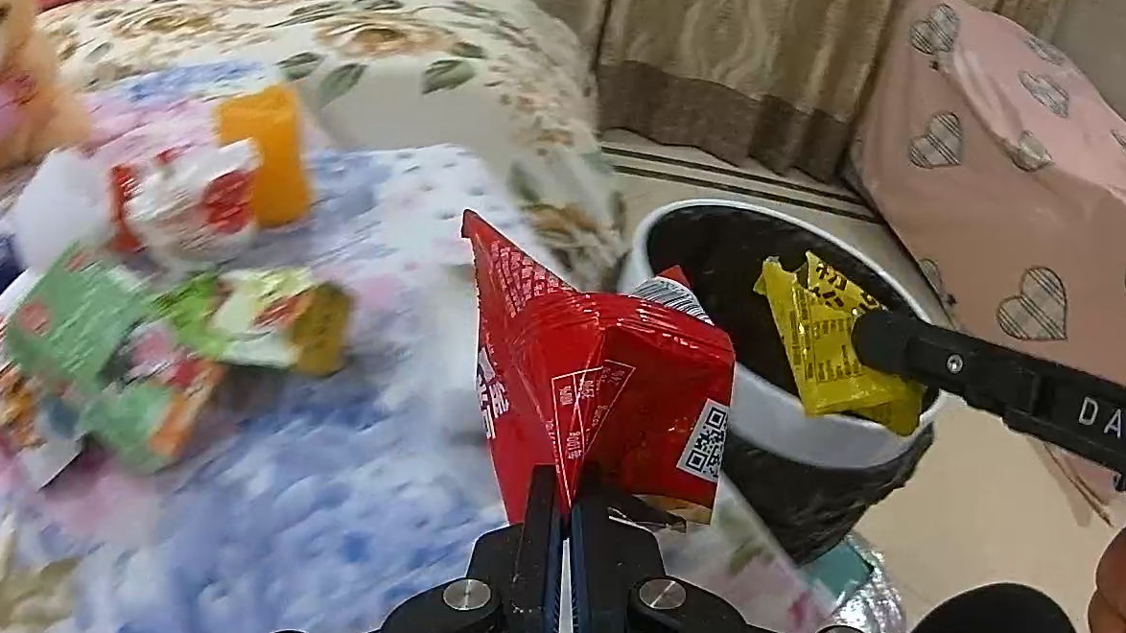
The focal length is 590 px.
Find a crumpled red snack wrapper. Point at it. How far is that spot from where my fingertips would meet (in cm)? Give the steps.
Where the fingertips would meet: at (556, 485), depth ≈ 13.1 cm
Crumpled red snack wrapper: at (597, 382), depth ≈ 11.2 cm
Ahead = object depth - fingertip depth = 11.2 - 13.1 = -1.9 cm
Right of the fingertips ≈ 0.8 cm
Down from the fingertips ≈ -2.5 cm
Straight-line distance = √(ahead² + right² + down²) = √((-1.9)² + 0.8² + (-2.5)²) = 3.2 cm
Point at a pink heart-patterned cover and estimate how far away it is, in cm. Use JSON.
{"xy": [1019, 152], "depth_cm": 110.3}
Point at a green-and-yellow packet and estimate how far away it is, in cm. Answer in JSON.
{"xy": [270, 315], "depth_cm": 22.8}
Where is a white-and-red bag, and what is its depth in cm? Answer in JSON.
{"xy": [194, 199], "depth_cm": 25.3}
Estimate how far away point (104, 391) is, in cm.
16.7
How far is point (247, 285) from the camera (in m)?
0.240
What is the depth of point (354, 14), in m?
0.676
